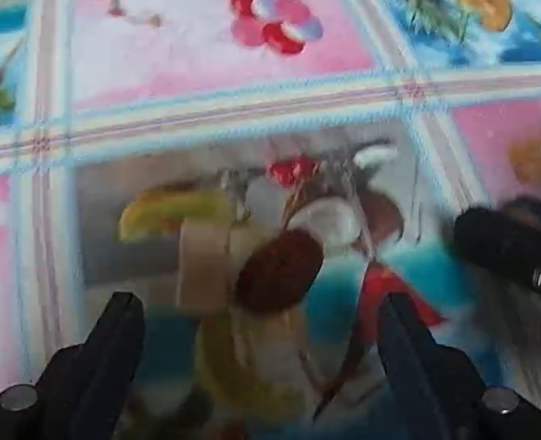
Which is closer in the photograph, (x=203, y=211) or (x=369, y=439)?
(x=369, y=439)

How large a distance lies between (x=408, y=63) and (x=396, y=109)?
2.9 cm

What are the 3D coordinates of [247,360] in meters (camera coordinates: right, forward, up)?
(-0.006, 0.138, -0.040)

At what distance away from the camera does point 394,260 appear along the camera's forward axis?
0.515 feet

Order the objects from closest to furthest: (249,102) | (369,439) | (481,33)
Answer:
1. (369,439)
2. (249,102)
3. (481,33)

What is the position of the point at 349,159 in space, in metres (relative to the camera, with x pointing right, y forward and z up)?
(0.028, 0.172, 0.021)

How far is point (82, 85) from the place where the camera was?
6.83 inches

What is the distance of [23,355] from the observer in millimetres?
129

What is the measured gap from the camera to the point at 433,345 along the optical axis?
95mm

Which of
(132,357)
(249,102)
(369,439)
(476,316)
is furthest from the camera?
(249,102)

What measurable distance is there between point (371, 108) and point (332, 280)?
72mm

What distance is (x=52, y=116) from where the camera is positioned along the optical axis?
6.53 inches

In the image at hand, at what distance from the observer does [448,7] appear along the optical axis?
22.2 cm

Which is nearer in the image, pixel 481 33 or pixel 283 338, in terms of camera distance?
pixel 283 338

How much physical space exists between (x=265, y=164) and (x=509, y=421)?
116 millimetres

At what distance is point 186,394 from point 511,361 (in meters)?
0.103

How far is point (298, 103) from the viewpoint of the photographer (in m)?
0.180

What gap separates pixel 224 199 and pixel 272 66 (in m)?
0.062

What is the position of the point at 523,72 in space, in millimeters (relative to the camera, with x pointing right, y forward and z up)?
(122, 208, 68)

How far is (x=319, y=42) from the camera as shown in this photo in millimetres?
197

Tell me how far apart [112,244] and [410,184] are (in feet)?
0.337

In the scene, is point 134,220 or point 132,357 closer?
point 132,357

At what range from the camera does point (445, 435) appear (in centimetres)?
7.3
